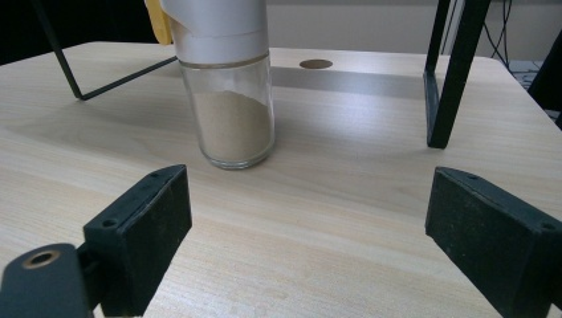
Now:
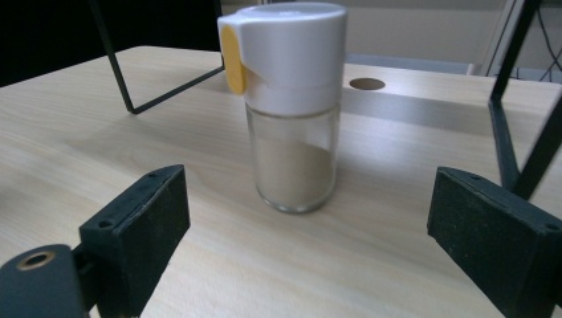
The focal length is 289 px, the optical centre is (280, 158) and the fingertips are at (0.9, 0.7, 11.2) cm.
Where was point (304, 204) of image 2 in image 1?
[244, 159]
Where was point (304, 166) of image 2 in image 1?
[238, 116]
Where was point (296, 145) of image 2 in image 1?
[227, 94]
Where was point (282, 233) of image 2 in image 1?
[225, 187]
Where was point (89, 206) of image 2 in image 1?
[32, 181]
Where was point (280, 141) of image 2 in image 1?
[212, 92]
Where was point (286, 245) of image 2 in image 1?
[229, 196]
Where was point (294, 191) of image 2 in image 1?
[233, 144]
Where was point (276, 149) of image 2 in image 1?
[209, 100]
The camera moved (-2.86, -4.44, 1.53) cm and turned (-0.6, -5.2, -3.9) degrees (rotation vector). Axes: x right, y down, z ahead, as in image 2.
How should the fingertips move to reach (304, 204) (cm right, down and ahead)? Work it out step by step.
Match in image 1: (244, 159)
Lens distortion: small
Corrected for the turn = (244, 159) rotated by (0.6, 5.2, 3.9) degrees = (271, 154)
Disparity in y = 154 − 204 = -50 px
Pixels from centre = 154 − 158 = -4 px
Depth = (focal length × move down − pixels from centre × move ahead) / disparity = (289 × (-4.44) − (-4) × 1.53) / (-50) = (-1283.16 − (-6.12)) / (-50) = -1277.04 / (-50) = 25.5 cm
Right of the camera = (x − centre x) × depth / focal length = (304 − 280) × 25.5 / 289 = 2.1 cm
Down from the camera = (y − centre y) × depth / focal length = (204 − 158) × 25.5 / 289 = 4.1 cm
Offset = (right, down, depth) − fingertips = (2.1, 4.1, 25.5) − (0.9, 0.7, 11.2) = (1.2, 3.4, 14.3) cm
Would closing now pinch that exact spot? no
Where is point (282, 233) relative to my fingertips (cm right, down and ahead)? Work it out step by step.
Match in image 1: (225, 187)
Lens distortion: small
Corrected for the turn = (225, 187) rotated by (0.6, 5.2, 3.9) degrees = (250, 181)
Disparity in y = 181 − 233 = -52 px
Pixels from centre = 181 − 158 = 23 px
Depth = (focal length × move down − pixels from centre × move ahead) / disparity = (289 × (-4.44) − 23 × 1.53) / (-52) = (-1283.16 − 35.19) / (-52) = -1318.35 / (-52) = 25.4 cm
Right of the camera = (x − centre x) × depth / focal length = (282 − 280) × 25.4 / 289 = 0.2 cm
Down from the camera = (y − centre y) × depth / focal length = (233 − 158) × 25.4 / 289 = 6.6 cm
Offset = (right, down, depth) − fingertips = (0.2, 6.6, 25.4) − (0.9, 0.7, 11.2) = (-0.7, 5.9, 14.2) cm
Would closing now pinch that exact spot? no
